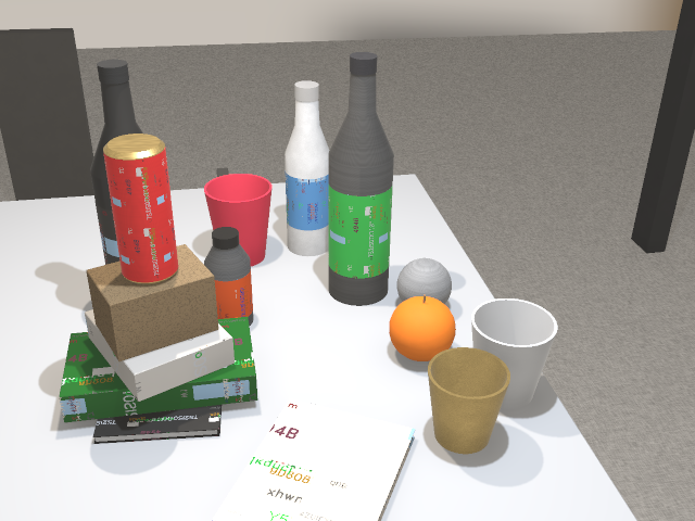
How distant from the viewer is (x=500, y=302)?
839mm

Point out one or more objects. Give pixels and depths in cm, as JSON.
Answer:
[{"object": "can", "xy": [141, 207], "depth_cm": 71.7}, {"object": "cup", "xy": [515, 330], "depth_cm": 85.0}, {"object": "bottle", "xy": [359, 194], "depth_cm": 91.2}]

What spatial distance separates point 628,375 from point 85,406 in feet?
6.046

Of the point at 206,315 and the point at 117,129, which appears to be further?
the point at 117,129

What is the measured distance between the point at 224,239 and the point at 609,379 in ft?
5.488

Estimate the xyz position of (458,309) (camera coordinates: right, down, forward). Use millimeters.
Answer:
(137, 61, 983)

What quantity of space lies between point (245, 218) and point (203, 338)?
0.255 metres

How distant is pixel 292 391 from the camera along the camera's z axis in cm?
84.7

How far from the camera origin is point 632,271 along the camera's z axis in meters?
2.776

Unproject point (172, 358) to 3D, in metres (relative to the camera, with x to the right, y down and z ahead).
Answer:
(-0.167, 0.094, 0.770)

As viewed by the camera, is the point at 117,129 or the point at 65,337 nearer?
the point at 117,129

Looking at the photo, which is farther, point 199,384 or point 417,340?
point 417,340

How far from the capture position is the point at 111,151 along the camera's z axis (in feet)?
2.290

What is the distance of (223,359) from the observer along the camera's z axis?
80.6 cm

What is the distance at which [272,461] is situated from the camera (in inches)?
29.20

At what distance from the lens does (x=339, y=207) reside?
930 millimetres

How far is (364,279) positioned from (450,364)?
216 mm

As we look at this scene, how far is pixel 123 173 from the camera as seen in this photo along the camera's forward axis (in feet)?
2.294
